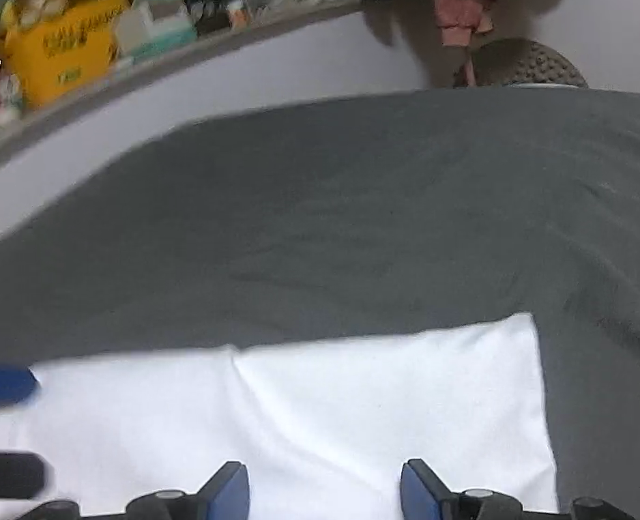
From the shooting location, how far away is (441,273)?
25.1cm

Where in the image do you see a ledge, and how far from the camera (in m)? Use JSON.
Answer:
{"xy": [197, 49], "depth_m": 0.960}

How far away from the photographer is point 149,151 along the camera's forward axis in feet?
2.611

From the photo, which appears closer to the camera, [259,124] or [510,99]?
[510,99]

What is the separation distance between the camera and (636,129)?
14.44 inches

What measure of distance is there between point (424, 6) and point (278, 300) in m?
1.477

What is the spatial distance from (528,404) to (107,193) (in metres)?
0.610

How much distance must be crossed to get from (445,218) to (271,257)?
10.9 centimetres

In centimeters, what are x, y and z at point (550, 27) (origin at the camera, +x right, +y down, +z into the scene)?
(73.0, -79.1, 143.2)

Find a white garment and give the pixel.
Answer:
(316, 412)

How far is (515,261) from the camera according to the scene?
24.4 centimetres

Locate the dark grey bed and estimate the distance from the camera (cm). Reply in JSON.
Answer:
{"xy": [453, 207], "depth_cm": 31.2}

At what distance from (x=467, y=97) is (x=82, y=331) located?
45.9 cm

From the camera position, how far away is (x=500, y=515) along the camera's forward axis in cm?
7.9

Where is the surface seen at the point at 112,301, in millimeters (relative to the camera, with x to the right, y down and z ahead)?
(-143, 25, 334)

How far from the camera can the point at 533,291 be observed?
0.720 feet

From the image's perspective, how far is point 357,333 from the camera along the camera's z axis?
22.5 centimetres

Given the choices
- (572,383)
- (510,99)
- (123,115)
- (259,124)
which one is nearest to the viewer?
(572,383)

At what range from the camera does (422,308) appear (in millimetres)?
230

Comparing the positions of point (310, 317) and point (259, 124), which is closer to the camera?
point (310, 317)

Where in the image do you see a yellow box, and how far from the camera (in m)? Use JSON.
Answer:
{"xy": [70, 50], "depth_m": 1.070}
